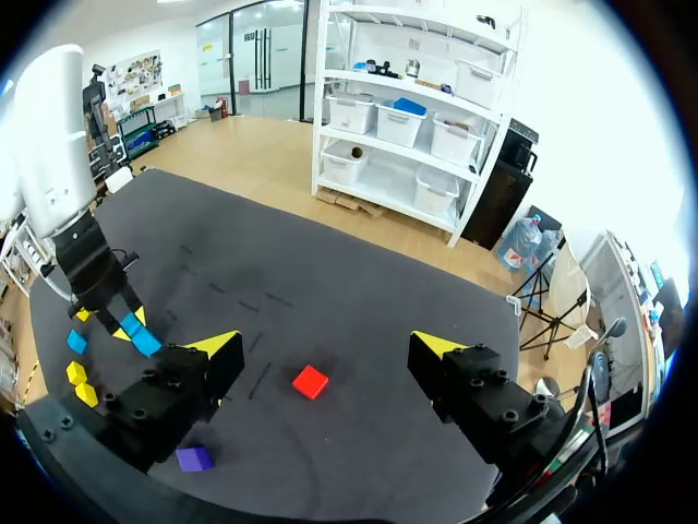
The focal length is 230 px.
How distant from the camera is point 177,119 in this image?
2811mm

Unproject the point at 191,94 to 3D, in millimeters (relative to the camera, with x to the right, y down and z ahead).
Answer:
(-2545, -2856, 2768)

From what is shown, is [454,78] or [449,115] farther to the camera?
[449,115]

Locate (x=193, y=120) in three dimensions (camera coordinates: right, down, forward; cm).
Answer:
(-256.4, -244.3, 310.4)

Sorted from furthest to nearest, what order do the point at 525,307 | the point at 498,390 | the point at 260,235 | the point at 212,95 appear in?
the point at 212,95 → the point at 525,307 → the point at 260,235 → the point at 498,390

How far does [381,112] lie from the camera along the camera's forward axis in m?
1.142

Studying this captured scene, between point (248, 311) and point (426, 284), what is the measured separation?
291mm

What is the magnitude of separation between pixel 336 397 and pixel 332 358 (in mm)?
54

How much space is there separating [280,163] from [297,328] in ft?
6.892

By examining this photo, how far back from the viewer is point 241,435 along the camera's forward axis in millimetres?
196

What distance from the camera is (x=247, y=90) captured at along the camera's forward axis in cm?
288.8

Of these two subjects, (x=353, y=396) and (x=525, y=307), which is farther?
(x=525, y=307)

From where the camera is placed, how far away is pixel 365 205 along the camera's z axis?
5.403ft

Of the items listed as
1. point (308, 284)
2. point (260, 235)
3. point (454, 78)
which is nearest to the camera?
point (308, 284)

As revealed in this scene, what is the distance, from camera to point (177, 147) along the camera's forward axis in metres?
2.421

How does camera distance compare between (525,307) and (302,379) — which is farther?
(525,307)

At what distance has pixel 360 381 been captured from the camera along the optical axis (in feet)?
0.854

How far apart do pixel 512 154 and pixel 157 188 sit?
6.243 ft

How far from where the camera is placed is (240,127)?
9.249 ft

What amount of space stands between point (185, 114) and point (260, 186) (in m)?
3.009

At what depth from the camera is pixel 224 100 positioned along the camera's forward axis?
2956 mm

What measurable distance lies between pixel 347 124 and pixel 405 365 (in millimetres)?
1392

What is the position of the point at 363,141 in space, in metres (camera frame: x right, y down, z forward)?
(0.181, -0.695, 1.291)
